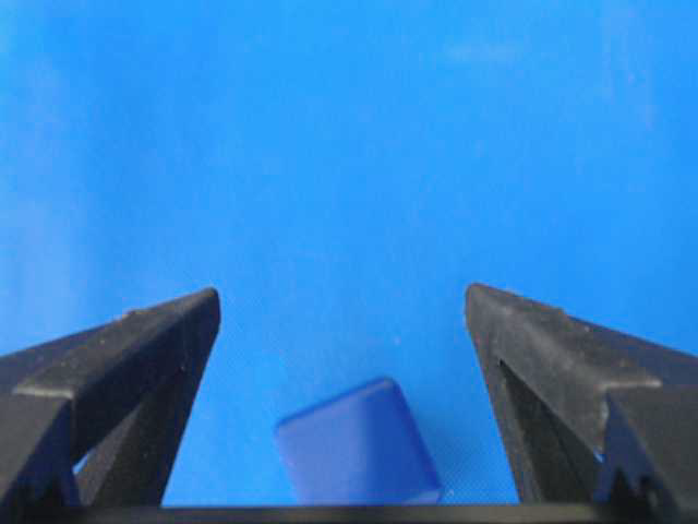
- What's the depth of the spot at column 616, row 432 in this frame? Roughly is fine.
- 85 mm.
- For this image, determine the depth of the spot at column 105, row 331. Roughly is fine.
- 119 mm.
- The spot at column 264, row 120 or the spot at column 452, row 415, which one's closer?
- The spot at column 452, row 415.
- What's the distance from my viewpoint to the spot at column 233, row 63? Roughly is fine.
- 291 mm.
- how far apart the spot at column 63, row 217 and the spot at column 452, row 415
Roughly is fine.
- 163 mm.
